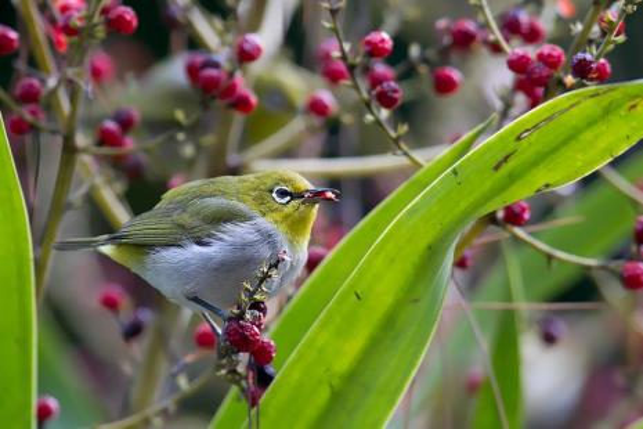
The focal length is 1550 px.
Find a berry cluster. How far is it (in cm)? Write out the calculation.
Location: (226, 75)
Edge pixels: (195, 87), (260, 56)
Span in pixels = √((260 - 195)² + (87 - 56)²) = 72 px
True span ≈ 2.8 cm
Depth = focal length · true span / span in pixels = 1550 · 2.8 / 72 = 60.3 cm
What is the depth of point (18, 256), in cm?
52.5
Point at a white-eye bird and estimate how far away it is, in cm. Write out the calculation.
Location: (217, 237)
Edge pixels: (60, 248), (336, 198)
Span in pixels = √((336 - 60)² + (248 - 198)²) = 280 px
True span ≈ 11.6 cm
Depth = focal length · true span / span in pixels = 1550 · 11.6 / 280 = 64.2 cm
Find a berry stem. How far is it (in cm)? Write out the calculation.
Location: (559, 252)
Edge pixels: (501, 224), (617, 271)
Span in pixels = √((617 - 501)² + (271 - 224)²) = 125 px
True span ≈ 4.4 cm
Depth = focal length · true span / span in pixels = 1550 · 4.4 / 125 = 54.6 cm
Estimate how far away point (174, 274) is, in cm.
63.0
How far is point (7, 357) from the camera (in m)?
0.530
